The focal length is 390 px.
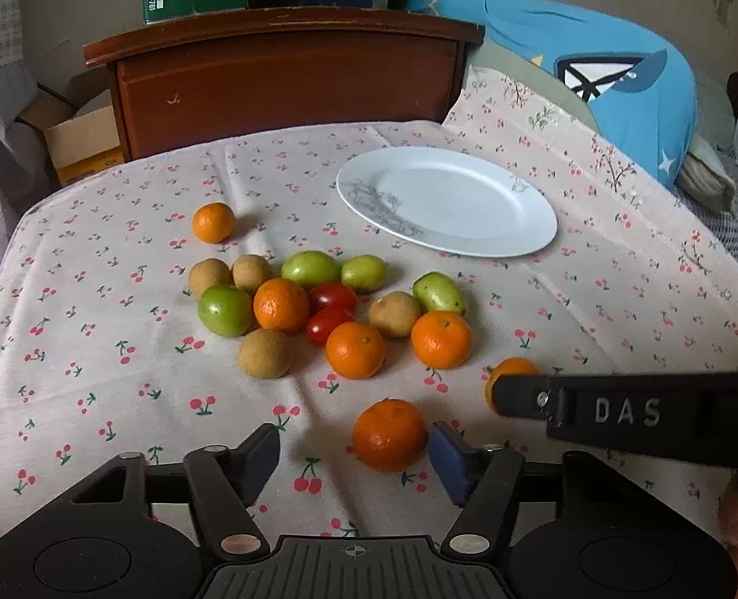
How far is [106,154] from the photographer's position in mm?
471

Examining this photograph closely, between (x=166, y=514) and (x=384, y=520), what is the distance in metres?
0.095

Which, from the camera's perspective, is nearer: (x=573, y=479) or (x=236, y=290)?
(x=573, y=479)

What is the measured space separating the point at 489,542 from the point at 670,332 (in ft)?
0.979

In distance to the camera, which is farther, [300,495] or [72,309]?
[72,309]

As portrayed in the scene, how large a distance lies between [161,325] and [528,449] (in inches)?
8.71

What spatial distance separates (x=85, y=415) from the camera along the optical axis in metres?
0.164

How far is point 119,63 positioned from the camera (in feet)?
1.005

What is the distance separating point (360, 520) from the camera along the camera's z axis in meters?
0.145

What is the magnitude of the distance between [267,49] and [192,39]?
0.089 m

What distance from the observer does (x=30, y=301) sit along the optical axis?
22.0cm

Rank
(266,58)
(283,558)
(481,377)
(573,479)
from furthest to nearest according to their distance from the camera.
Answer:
(266,58)
(481,377)
(573,479)
(283,558)

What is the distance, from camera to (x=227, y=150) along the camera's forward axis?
1.344 ft

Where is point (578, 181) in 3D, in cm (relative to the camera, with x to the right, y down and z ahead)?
(22.7, -13.3, 36.9)

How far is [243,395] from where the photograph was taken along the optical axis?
0.619ft

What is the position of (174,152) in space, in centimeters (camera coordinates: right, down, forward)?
(-22.8, -18.1, 40.1)

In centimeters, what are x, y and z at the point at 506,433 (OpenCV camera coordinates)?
(7.1, 6.7, 18.1)

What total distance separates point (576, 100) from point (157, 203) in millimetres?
440

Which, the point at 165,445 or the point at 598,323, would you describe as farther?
the point at 598,323

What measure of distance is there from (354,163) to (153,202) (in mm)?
200

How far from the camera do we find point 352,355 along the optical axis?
18.8cm

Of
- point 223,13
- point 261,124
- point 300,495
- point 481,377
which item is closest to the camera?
point 300,495

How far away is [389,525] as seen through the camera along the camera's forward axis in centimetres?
14.4
